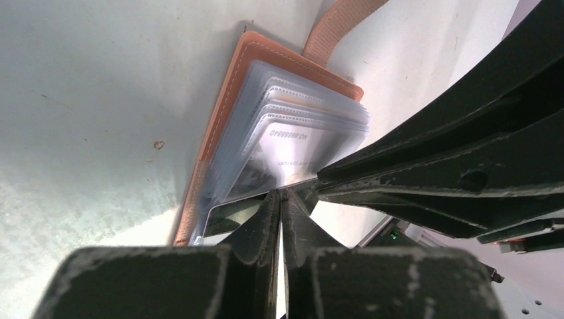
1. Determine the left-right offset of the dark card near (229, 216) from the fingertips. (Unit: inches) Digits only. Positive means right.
-1.0
